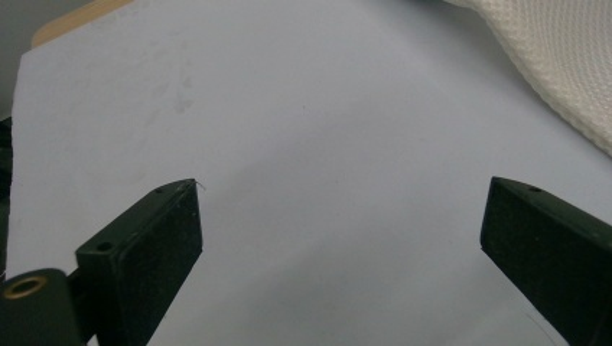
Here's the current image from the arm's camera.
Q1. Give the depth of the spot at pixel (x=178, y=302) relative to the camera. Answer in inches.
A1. 5 inches.

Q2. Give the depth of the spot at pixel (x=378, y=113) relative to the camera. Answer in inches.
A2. 7 inches.

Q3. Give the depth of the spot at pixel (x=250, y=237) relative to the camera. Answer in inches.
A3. 6 inches.

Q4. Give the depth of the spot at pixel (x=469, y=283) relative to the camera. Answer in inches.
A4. 5 inches.

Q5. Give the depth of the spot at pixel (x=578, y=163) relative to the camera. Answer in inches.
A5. 5 inches.

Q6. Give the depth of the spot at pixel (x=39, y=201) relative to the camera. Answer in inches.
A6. 7 inches.

